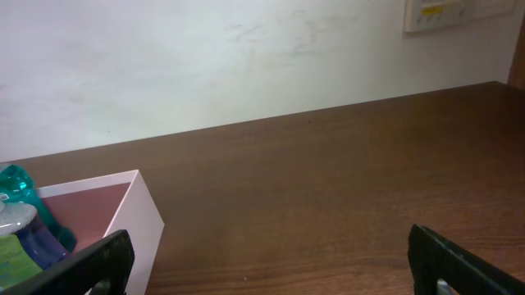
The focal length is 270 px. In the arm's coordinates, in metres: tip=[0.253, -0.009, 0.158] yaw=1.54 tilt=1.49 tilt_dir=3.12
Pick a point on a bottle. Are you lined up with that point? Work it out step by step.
Bottle: pixel (15, 188)
Spot straight below the gripper: below the image
Error right in the image ≈ -0.281 m
Error up in the image ≈ 0.162 m
Image right, in the arm's axes = (cos(yaw), sin(yaw)) = (cos(1.54), sin(1.54)) = (0.031, 1.000)
Image up, in the arm's axes = (-sin(yaw), cos(yaw)) = (-1.000, 0.031)
Move = error right · image right + error up · image up = -0.281 · (0.031, 1.000) + 0.162 · (-1.000, 0.031) = (-0.171, -0.276) m
Goal = tip + move = (0.253, -0.009) + (-0.171, -0.276) = (0.082, -0.285) m
Length of the move = √((-0.171)² + (-0.276)²) = 0.325 m
Lined up (within 0.02 m)? 0.325 ≥ 0.02, so no
